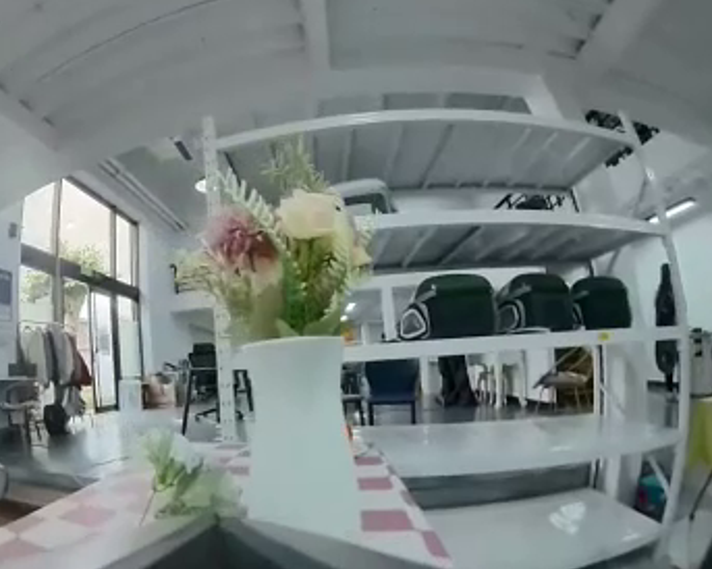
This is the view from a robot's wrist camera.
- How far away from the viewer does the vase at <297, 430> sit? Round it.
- 19 centimetres.
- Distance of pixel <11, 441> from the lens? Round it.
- 167 centimetres.
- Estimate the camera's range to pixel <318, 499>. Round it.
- 18 centimetres.
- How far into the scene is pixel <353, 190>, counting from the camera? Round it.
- 132 centimetres.
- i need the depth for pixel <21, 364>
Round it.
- 223 centimetres.
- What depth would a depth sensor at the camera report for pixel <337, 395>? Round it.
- 21 centimetres.
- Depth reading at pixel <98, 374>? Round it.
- 381 centimetres.
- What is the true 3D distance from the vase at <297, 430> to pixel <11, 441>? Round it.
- 408 centimetres.
